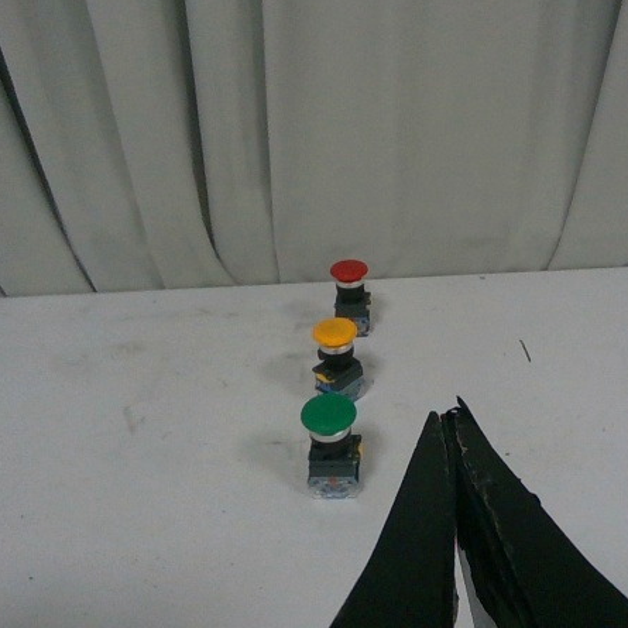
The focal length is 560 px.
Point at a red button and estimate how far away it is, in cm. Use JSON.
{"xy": [349, 292], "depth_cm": 56.5}
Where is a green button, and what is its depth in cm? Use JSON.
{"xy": [330, 445], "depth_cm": 38.1}
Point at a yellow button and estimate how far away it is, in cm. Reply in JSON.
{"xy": [337, 352], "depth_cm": 46.7}
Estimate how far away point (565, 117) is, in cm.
58.9
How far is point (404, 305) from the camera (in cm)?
64.7
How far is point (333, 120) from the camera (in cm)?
56.5
